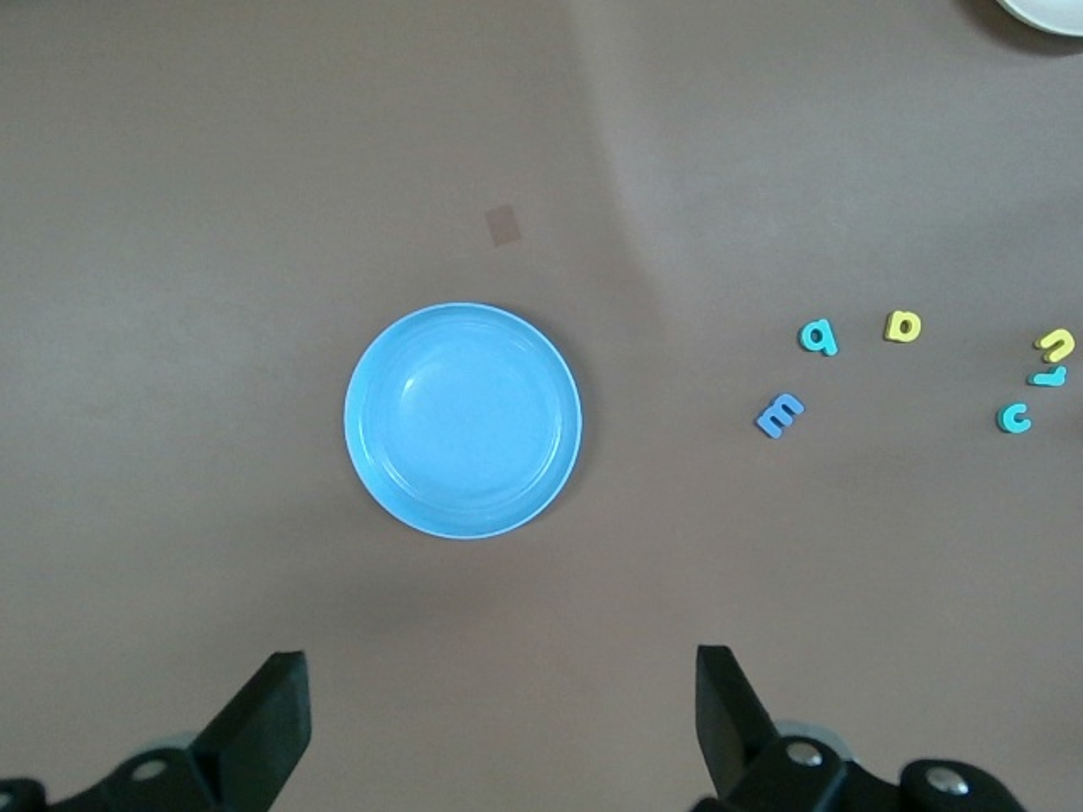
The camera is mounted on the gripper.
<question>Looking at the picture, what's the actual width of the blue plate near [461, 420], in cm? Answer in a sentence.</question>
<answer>To fit around the blue plate near [461, 420], the fingers should spread 19.9cm.</answer>
